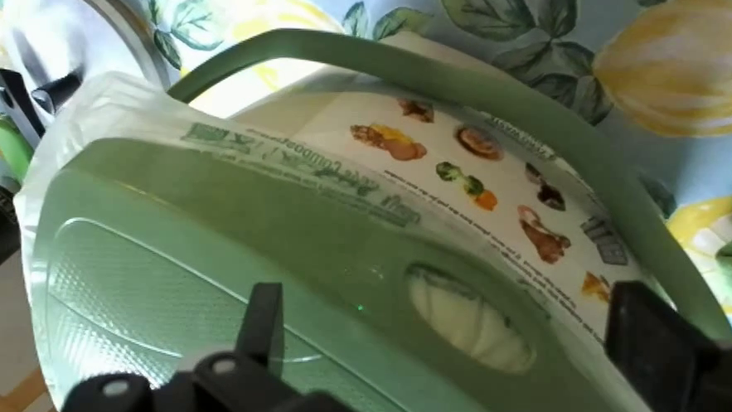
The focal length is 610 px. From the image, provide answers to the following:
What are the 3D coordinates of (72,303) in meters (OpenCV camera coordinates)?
(-0.106, 0.035, 0.214)

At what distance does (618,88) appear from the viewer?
0.317m

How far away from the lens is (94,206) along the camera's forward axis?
0.621 feet

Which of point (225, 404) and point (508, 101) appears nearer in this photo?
point (225, 404)

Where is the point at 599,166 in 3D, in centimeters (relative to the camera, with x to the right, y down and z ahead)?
(9.8, -1.6, 26.2)

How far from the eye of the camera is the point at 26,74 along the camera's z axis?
49.6cm

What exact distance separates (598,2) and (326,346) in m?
0.225

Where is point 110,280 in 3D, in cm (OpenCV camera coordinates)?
(-8.4, 2.5, 19.6)

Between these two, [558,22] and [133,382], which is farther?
[558,22]

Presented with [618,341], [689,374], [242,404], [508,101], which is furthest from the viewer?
[508,101]

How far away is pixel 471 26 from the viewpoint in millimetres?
331

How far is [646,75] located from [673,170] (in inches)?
2.16

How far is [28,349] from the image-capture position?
1384 mm

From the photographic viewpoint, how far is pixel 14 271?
1.440 meters

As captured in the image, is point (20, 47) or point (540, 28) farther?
point (20, 47)

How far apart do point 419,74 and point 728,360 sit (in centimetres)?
18.1

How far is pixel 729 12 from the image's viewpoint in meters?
0.277

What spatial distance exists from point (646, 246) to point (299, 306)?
0.553 feet

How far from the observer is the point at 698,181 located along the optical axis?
0.325 metres

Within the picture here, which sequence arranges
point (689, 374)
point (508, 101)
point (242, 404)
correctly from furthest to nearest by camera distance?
point (508, 101)
point (689, 374)
point (242, 404)

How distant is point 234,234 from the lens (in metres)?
0.171

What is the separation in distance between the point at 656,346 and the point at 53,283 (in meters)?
0.196
